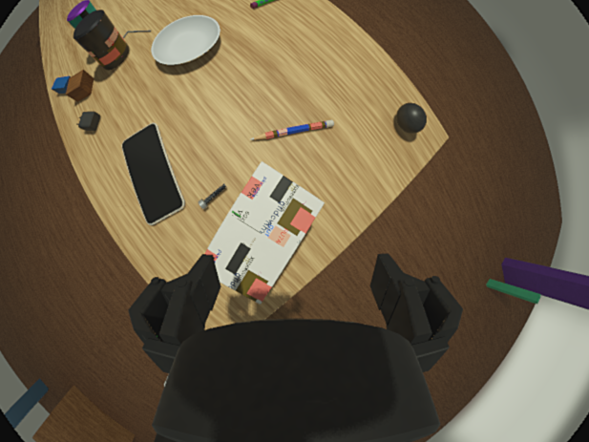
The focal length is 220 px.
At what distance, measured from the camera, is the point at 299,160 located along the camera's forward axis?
31.8 cm

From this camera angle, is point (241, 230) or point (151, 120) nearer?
point (241, 230)

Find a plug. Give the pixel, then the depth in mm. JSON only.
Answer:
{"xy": [89, 120], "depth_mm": 223}

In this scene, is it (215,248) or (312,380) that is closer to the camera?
(312,380)

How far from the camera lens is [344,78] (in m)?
0.32

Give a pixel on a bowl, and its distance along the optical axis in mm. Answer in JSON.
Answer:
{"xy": [185, 39], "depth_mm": 262}

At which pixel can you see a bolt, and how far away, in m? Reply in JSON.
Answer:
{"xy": [210, 197], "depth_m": 0.289}

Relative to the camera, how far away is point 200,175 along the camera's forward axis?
0.965 feet

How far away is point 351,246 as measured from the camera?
115.7 cm

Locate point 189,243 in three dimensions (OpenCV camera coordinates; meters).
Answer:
(-0.155, 0.034, 0.297)

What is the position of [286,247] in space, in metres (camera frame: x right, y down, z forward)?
(-0.008, 0.028, 0.229)

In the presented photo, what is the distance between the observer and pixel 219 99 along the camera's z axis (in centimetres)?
28.9

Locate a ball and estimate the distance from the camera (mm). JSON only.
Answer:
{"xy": [411, 117], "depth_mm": 296}

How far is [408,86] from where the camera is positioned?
34.5cm

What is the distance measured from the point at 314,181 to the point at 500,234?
2.29 m

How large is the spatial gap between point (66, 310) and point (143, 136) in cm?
170.6

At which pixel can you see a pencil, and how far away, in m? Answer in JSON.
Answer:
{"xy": [295, 130], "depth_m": 0.303}

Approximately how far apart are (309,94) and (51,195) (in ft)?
5.66

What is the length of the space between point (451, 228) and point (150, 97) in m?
1.73

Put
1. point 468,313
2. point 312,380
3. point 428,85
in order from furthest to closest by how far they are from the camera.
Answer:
point 468,313, point 428,85, point 312,380

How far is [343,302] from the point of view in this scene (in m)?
1.17

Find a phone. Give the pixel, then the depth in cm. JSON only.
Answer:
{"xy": [152, 175], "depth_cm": 27.2}

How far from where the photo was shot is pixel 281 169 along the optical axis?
1.030 ft
